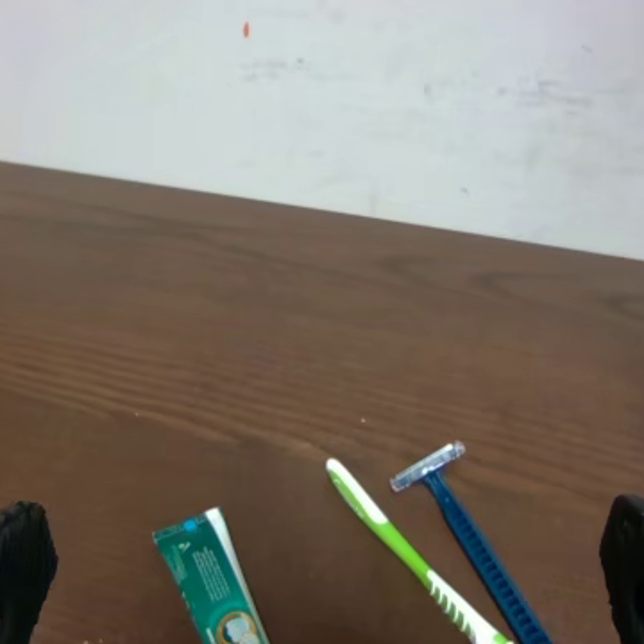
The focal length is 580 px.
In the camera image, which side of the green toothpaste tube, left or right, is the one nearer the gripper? right
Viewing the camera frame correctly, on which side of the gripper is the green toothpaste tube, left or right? left
